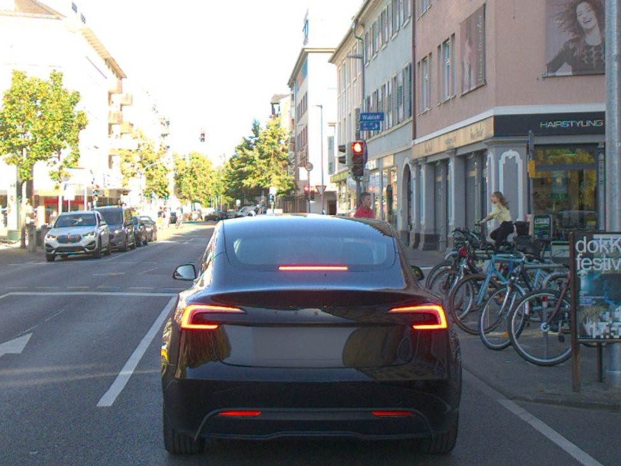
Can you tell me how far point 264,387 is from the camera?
18.8 feet

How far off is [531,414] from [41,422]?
3580mm

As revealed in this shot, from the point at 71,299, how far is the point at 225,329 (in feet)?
40.7

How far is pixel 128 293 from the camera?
1863cm

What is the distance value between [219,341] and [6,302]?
12623 mm

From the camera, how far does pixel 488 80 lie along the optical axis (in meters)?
28.4

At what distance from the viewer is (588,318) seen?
8637 millimetres

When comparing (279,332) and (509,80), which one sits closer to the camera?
(279,332)

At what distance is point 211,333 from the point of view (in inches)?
227

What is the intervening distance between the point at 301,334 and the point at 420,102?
3400cm

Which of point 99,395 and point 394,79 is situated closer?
point 99,395

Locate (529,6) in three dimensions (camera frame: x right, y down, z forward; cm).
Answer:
(576, -568, 2725)

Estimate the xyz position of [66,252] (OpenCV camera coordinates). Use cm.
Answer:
(-811, 62, 3407)

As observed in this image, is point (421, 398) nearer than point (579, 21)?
Yes

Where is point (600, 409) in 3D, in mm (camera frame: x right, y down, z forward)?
(2231, 1292, 8068)

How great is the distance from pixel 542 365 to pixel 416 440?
4501 mm

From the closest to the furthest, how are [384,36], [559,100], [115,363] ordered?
[115,363] < [559,100] < [384,36]

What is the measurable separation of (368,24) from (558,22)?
26782 millimetres

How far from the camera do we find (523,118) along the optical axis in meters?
27.3

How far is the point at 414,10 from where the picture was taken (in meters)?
39.5

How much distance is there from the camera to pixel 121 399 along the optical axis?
8362mm

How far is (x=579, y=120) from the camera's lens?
88.1ft

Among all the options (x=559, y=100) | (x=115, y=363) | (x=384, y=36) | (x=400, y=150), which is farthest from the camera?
(x=384, y=36)
